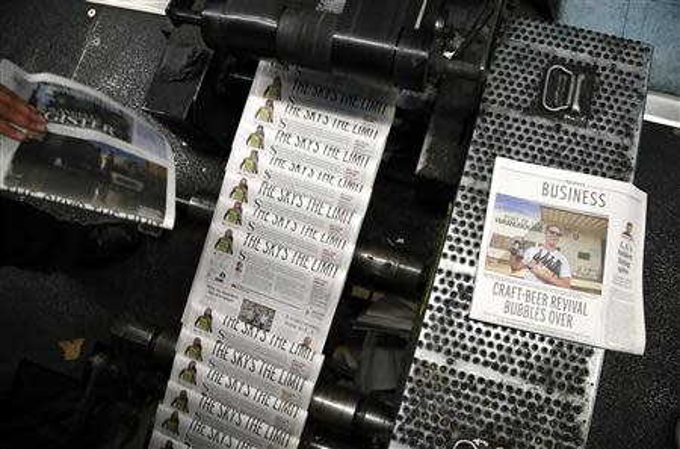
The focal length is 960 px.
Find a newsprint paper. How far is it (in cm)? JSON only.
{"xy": [562, 256], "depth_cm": 158.4}
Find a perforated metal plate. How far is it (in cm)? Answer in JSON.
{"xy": [499, 357], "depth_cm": 157.4}
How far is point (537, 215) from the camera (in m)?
1.605
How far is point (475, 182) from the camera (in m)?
1.639
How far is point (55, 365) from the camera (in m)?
2.112
